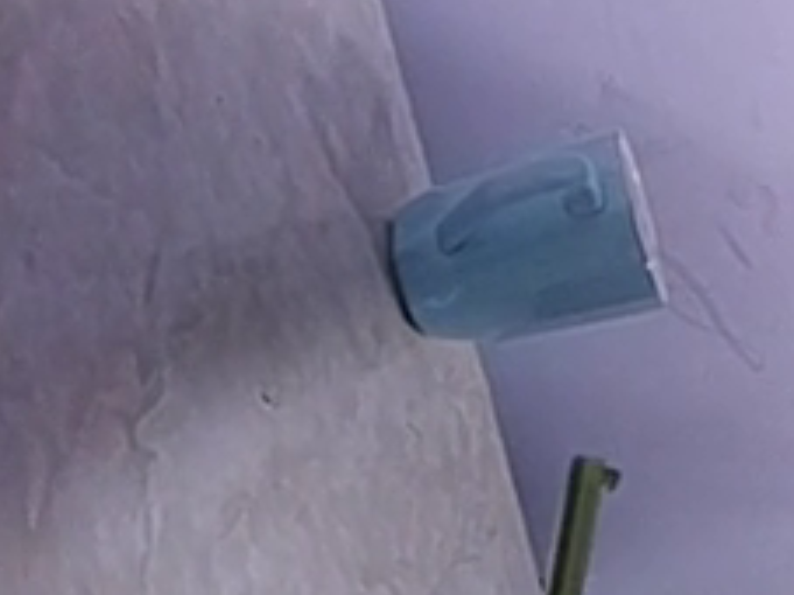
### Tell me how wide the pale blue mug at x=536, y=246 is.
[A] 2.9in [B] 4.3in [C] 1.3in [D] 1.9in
[A]

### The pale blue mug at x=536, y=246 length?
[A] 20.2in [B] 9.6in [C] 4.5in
[C]

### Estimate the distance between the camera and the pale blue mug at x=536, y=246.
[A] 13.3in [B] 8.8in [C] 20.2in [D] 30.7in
[C]

